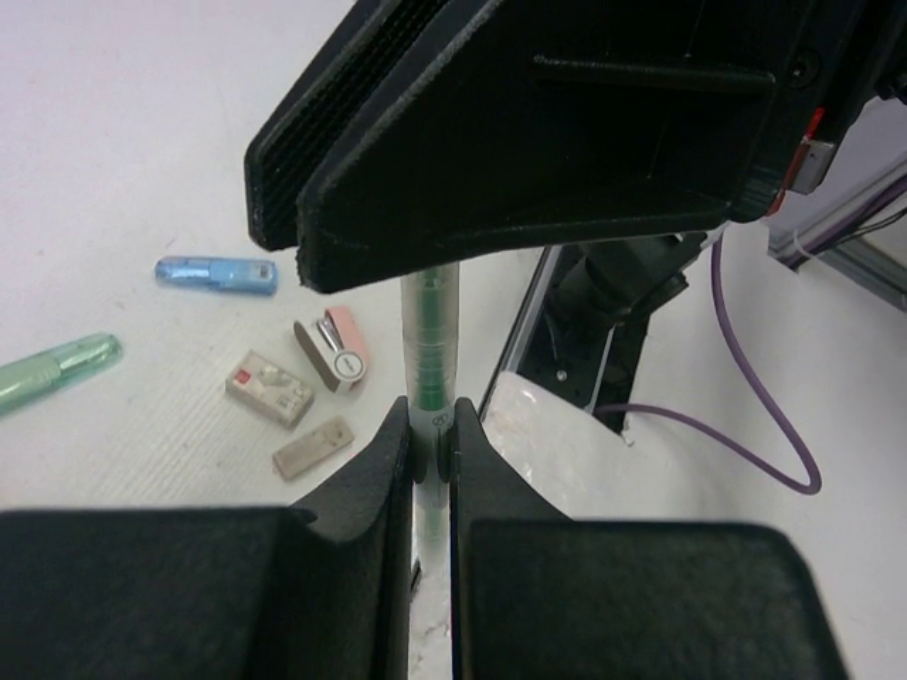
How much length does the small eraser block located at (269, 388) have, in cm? 5.6 cm
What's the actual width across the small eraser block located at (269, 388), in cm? 3.3 cm
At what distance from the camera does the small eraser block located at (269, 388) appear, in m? 0.383 m
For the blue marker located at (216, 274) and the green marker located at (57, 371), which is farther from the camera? the blue marker
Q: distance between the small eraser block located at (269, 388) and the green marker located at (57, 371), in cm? 12.8 cm
